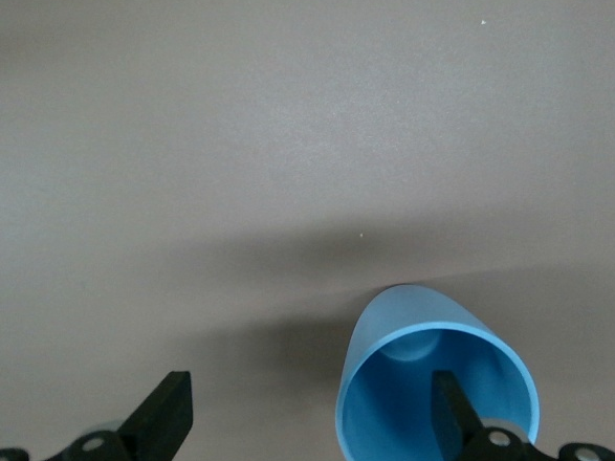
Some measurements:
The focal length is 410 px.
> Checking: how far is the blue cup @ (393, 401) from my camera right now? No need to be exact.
Approx. 235 mm
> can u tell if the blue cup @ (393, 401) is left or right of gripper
Right
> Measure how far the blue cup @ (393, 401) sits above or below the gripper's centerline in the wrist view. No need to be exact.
Down by 46 mm
